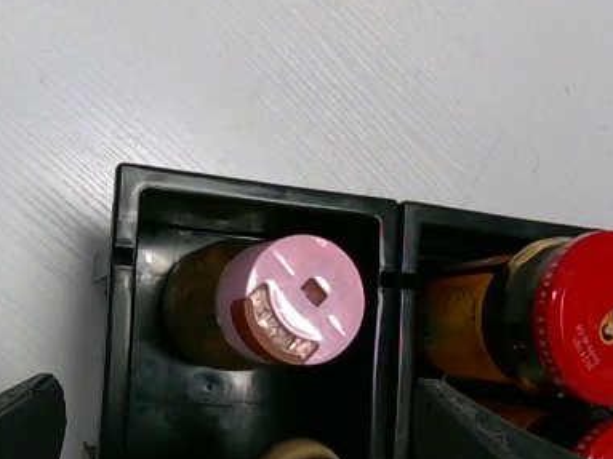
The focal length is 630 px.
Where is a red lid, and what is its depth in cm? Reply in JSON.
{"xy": [602, 301], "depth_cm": 23.1}
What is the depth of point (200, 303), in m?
0.274
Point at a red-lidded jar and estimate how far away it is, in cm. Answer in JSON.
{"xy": [570, 317], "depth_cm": 22.6}
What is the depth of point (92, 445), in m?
0.303
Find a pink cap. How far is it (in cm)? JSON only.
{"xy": [290, 293], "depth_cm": 22.2}
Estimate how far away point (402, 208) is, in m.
0.273
